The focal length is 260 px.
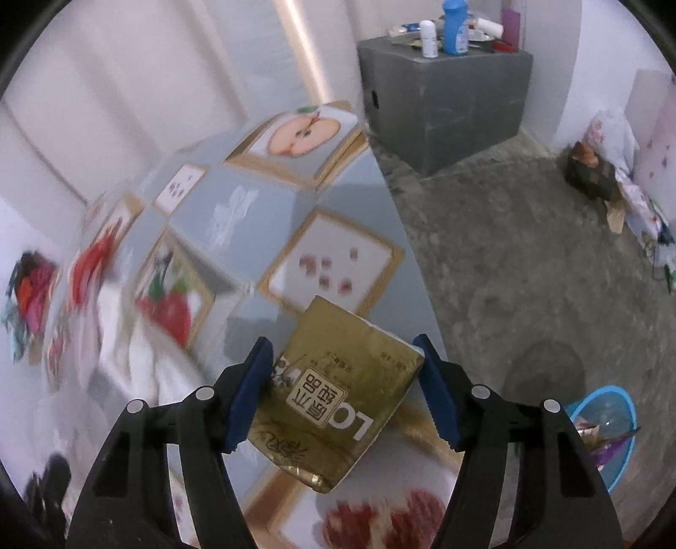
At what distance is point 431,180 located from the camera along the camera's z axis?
2.510 feet

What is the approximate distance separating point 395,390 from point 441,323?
53.1 centimetres

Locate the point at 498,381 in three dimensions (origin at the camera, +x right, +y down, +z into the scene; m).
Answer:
(0.350, 0.224, 0.488)

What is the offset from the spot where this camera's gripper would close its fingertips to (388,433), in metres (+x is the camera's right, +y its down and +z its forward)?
(0.019, 0.033, -0.023)

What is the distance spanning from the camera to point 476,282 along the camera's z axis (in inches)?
23.51

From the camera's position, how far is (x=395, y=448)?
0.102 meters

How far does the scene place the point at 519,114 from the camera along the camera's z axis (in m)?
0.692

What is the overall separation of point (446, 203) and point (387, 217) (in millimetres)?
653

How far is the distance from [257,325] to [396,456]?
0.333 feet

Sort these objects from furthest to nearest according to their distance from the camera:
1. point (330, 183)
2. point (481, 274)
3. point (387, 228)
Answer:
point (481, 274) > point (330, 183) > point (387, 228)

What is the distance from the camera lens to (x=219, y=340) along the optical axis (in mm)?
143

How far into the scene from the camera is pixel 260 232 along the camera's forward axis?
0.561 feet

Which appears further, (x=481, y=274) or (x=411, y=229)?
(x=411, y=229)

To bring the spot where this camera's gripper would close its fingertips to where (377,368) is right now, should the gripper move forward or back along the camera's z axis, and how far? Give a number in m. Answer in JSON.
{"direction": "back", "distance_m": 0.036}

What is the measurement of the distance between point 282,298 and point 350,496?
114mm

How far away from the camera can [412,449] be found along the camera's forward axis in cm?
10.0

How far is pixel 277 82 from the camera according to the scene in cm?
66.9

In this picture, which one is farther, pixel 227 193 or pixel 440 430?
pixel 227 193

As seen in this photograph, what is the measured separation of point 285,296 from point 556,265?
757 millimetres

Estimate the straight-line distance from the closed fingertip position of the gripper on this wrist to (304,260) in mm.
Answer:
60

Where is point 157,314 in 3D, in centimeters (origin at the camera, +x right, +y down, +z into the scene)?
(-14.3, 2.5, 16.3)

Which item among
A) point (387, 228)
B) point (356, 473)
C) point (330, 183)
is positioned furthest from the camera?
point (330, 183)

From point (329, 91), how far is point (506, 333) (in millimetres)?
899

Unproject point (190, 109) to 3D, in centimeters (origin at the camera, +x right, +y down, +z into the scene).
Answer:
(-57.7, -65.1, 69.5)

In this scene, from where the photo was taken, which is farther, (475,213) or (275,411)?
(475,213)

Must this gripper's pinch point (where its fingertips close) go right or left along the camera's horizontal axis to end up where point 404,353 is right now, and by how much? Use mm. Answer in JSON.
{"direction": "right", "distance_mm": 22}

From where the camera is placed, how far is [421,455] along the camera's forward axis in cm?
9.8
